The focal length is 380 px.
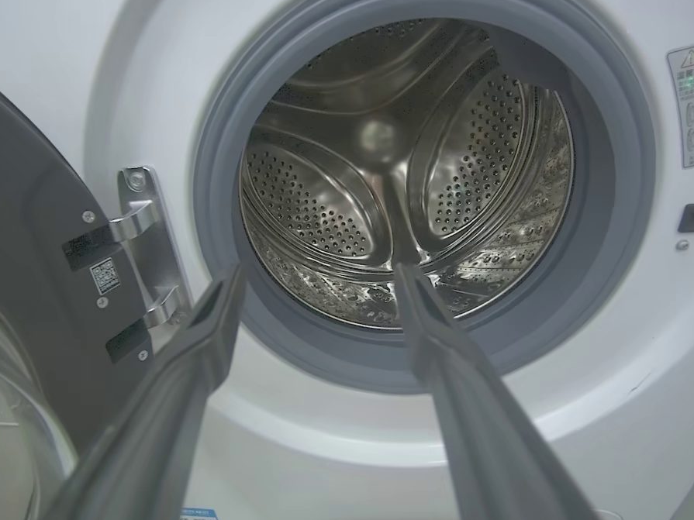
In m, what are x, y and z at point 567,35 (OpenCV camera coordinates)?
(0.135, -0.138, 0.232)

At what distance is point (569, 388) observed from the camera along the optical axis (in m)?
0.373

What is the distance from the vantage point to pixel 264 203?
2.325 ft

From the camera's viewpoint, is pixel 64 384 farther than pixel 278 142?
No

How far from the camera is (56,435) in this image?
153 mm

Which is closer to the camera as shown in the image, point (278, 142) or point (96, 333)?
point (96, 333)

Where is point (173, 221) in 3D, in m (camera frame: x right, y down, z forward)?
(-0.141, -0.031, 0.300)

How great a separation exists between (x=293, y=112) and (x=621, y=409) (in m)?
0.571

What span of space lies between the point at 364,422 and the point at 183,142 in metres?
0.319

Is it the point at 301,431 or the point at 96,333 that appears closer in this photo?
the point at 96,333

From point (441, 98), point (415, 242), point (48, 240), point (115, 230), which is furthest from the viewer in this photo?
point (415, 242)

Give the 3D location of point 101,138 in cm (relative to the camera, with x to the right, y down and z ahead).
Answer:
(-17.6, -8.7, 25.9)

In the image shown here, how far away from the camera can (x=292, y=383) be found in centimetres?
37.9

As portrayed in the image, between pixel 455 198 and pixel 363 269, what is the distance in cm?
21.8

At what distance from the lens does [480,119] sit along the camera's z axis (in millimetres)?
643

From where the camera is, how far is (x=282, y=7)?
9.06 inches

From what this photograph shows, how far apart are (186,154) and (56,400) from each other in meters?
0.184

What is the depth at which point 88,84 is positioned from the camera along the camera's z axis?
23.5 centimetres

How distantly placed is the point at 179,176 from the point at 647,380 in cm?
43.2

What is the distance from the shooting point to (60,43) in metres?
0.223

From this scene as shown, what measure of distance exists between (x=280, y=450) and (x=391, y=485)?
12.9 cm

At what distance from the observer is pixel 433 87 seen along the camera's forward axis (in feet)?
1.997

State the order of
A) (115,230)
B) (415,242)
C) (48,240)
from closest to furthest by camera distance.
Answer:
(48,240), (115,230), (415,242)
